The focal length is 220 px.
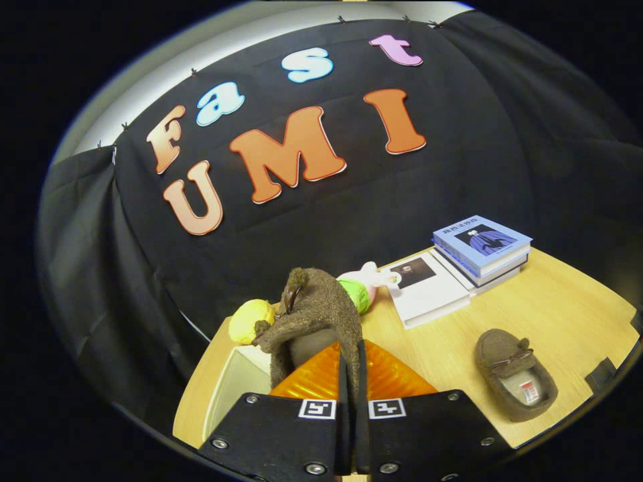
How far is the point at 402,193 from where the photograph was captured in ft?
2.406

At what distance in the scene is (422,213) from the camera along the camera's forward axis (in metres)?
0.754

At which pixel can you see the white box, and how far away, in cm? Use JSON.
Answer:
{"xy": [234, 388], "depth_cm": 25.7}

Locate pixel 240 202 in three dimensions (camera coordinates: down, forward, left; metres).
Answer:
(-0.164, 0.771, 0.306)

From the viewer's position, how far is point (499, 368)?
0.165 metres

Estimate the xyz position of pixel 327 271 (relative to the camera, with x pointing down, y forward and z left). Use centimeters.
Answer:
(13.5, 84.2, -2.0)

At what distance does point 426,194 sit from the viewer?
0.730 metres

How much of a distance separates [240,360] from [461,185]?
93.1 centimetres

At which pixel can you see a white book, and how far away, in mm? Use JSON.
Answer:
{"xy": [428, 288], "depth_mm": 455}

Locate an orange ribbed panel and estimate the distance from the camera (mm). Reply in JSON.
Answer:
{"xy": [387, 379], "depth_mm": 83}

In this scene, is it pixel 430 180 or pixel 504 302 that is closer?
pixel 504 302

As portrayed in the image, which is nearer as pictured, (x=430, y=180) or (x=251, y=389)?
(x=251, y=389)

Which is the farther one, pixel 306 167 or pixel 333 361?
pixel 306 167

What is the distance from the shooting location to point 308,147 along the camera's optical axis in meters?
0.698

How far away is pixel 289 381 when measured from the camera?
0.087 metres

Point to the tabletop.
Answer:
[562, 314]

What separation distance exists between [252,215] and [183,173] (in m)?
0.389

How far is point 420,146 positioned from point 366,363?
811 millimetres

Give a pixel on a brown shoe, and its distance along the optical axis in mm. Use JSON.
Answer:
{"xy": [320, 314], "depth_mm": 142}

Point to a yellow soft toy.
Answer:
[250,320]

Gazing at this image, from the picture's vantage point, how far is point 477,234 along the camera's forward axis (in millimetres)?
447

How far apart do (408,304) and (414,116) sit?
735 mm

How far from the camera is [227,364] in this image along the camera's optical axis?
0.287 meters
